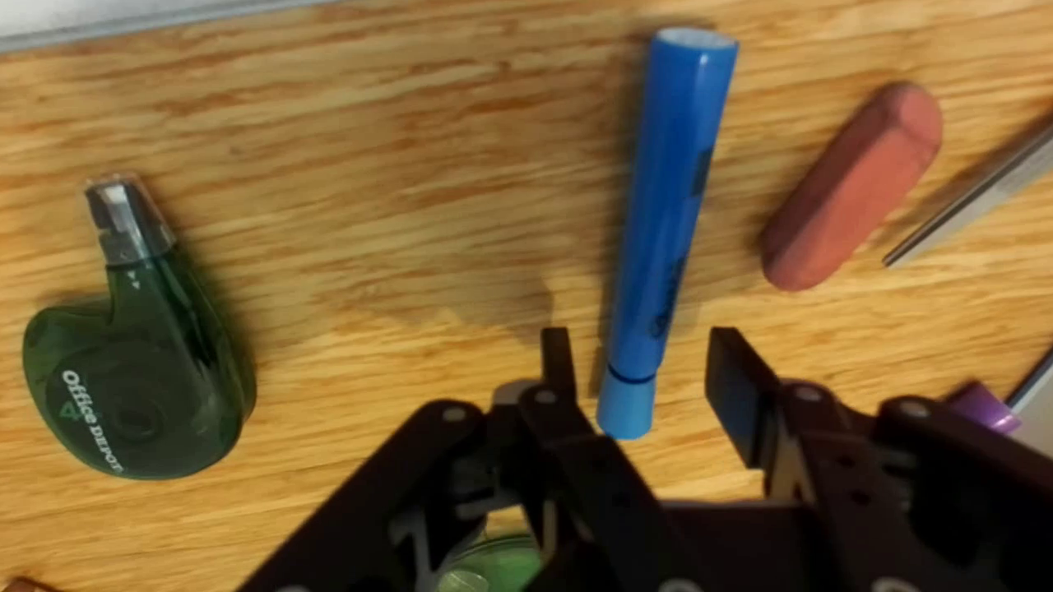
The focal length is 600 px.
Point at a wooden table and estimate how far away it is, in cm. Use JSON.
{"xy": [370, 206], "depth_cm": 14.8}
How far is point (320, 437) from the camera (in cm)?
19.4
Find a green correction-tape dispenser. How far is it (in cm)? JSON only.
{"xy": [141, 371], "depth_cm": 14.7}
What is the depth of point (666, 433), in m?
0.215
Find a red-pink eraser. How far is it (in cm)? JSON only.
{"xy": [851, 189], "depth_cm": 14.9}
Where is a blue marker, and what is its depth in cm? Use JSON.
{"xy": [670, 206], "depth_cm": 14.0}
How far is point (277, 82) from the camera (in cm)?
12.9
